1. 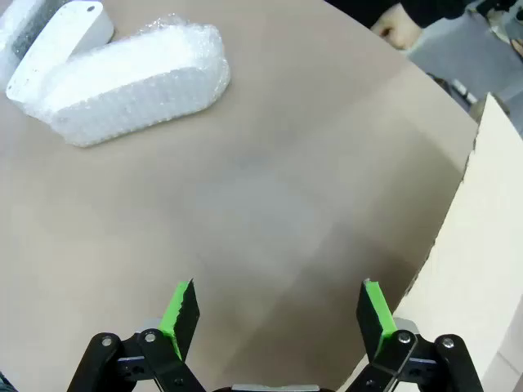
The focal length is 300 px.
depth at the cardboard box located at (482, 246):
147 mm.
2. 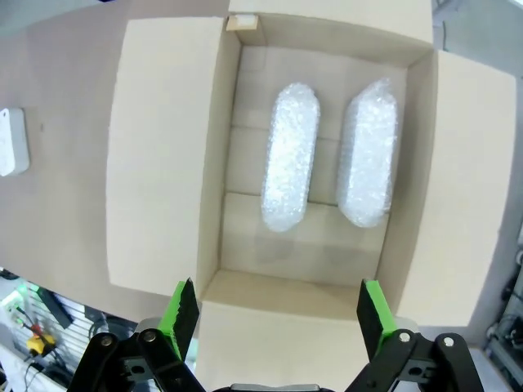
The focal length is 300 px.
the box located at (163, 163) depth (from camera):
320 mm.
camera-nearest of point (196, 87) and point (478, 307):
Point (196, 87).
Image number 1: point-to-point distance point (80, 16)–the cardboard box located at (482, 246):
406 mm.
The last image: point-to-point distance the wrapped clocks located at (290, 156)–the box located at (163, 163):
144 mm.
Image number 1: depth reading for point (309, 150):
271 mm.
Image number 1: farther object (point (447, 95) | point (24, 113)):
Point (447, 95).
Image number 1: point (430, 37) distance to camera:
1425 mm.
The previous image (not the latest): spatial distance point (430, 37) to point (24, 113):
2002 mm.
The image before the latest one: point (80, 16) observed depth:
224 mm.
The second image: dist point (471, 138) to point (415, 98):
98 mm.
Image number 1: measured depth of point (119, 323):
227 mm.
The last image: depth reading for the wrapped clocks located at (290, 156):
335 mm.
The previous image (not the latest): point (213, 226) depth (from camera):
251 mm.
